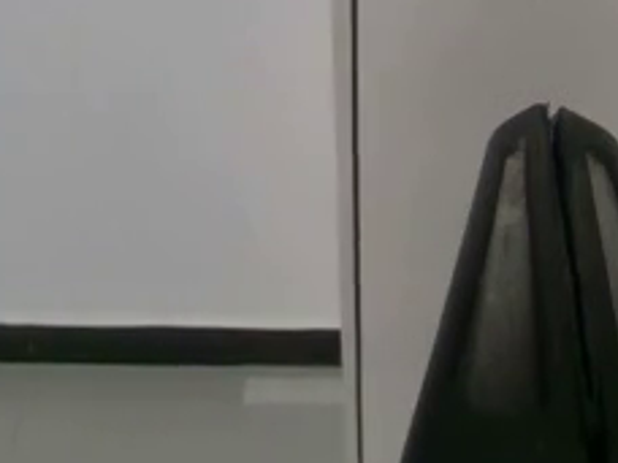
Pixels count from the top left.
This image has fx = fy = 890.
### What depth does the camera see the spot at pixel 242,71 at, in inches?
30.5

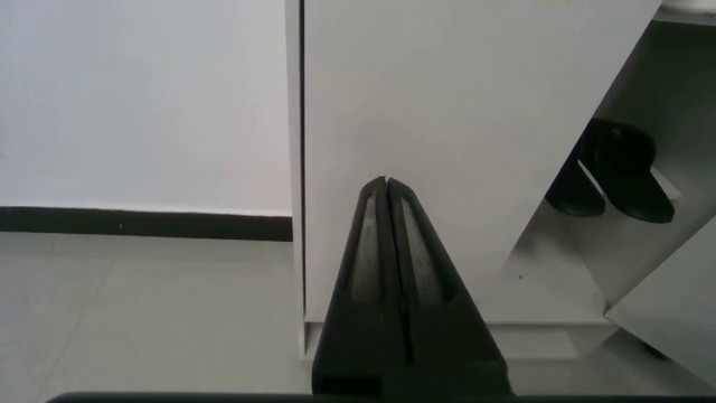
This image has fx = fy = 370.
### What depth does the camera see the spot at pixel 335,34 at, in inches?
9.0

